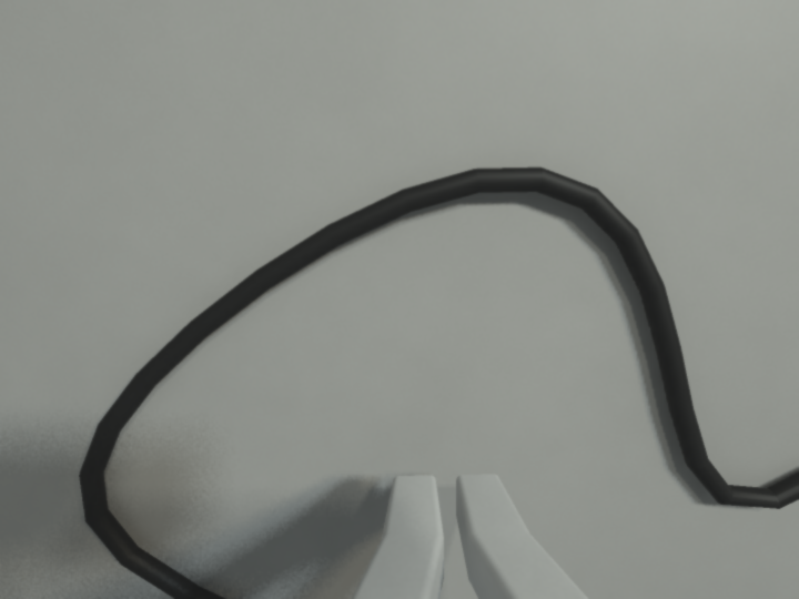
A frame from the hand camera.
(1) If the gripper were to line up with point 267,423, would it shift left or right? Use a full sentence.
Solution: Horizontally, point 267,423 is offset from the gripper to the left.
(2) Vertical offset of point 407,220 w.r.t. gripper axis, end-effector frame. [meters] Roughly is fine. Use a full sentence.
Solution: In the gripper's frame, point 407,220 sits relative to its pointing line, up or down, at 0.06 metres up.
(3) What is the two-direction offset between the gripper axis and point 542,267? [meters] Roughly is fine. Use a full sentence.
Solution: The gripper is lined up with point 542,267 once it moves 0.02 metres right and 0.05 metres up.
